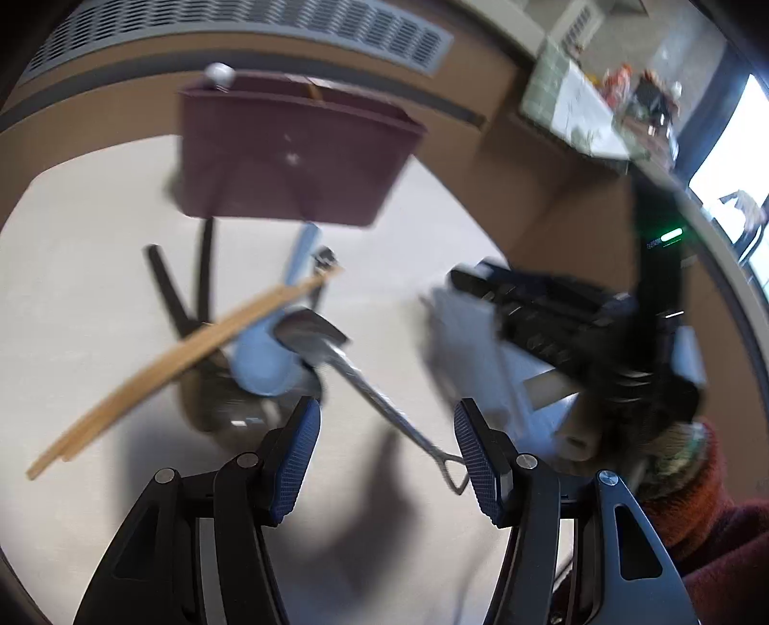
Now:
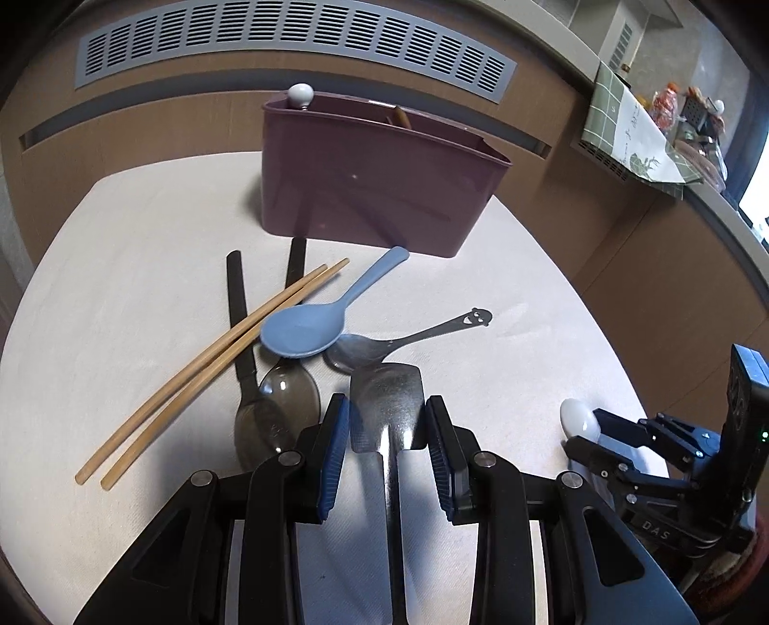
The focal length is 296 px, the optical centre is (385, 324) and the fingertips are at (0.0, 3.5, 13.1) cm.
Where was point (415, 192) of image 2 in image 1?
[329, 164]
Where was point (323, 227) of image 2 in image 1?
[243, 206]
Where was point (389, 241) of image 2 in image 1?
[305, 215]
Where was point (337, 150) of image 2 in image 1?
[252, 129]
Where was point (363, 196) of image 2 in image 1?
[280, 173]
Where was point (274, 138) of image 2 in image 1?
[191, 121]
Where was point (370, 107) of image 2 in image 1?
[289, 85]
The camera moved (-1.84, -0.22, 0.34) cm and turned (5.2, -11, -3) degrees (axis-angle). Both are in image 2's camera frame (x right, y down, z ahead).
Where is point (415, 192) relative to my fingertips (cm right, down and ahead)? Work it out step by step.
Same point in image 1: (329, 164)
Lens distortion: too large to triangulate
Depth by eye ≈ 20.3 cm
Right of the camera ≈ 2.2 cm
Down from the camera ≈ -9.8 cm
Offset = (right, down, depth) - fingertips = (2.2, -9.8, 20.3) - (0.0, 3.5, 13.1) = (2.2, -13.3, 7.2) cm
Between the fingers? no
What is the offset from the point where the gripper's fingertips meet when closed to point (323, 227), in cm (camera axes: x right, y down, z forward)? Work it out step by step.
Same point in image 1: (243, 206)
Lens distortion: too large to triangulate
Depth by eye ≈ 22.0 cm
Right of the camera ≈ -4.8 cm
Down from the camera ≈ -7.6 cm
Offset = (right, down, depth) - fingertips = (-4.8, -7.6, 22.0) - (0.0, 3.5, 13.1) = (-4.8, -11.1, 8.9) cm
Between the fingers? no
